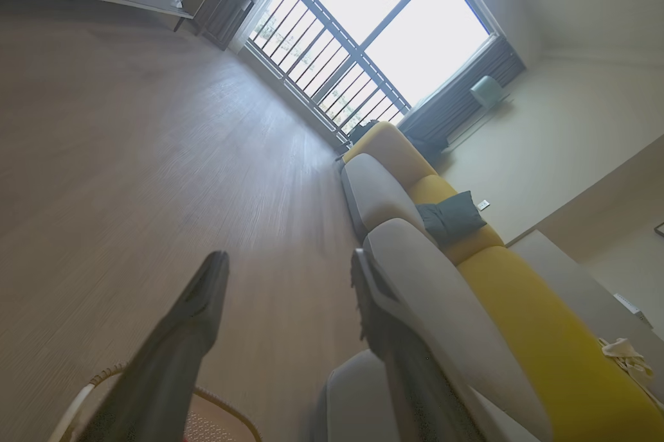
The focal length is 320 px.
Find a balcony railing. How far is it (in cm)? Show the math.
Location: (302, 42)
Endpoints: (298, 96), (355, 42)
Size in the image = √((355 − 298)² + (96 − 42)²) = 79 px
Real size ≈ 77.6 cm
Depth = focal length × real size / size in the image = 320 × 77.6 / 79 = 314.3 cm
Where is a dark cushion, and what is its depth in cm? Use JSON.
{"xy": [453, 220], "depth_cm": 199.6}
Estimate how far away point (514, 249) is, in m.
2.007
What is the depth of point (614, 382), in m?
1.085
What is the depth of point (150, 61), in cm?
154.9
